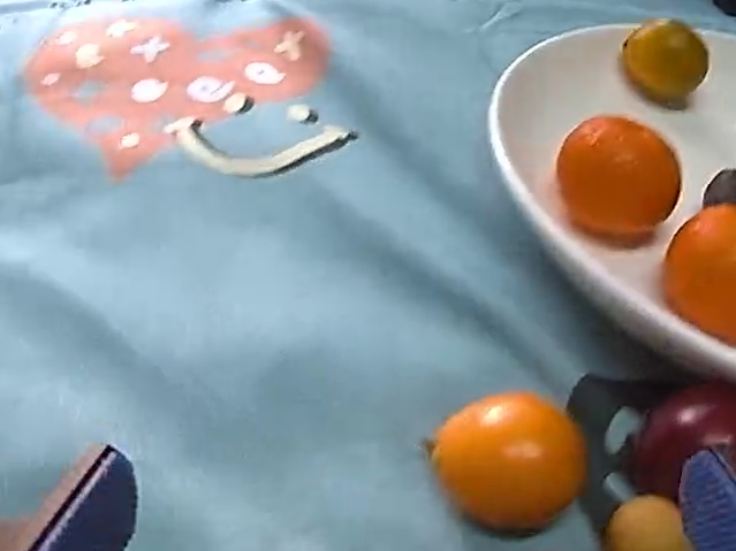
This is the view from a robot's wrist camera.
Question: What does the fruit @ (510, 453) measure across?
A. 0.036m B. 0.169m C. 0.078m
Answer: A. 0.036m

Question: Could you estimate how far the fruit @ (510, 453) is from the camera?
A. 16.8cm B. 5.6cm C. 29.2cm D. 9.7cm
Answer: A. 16.8cm

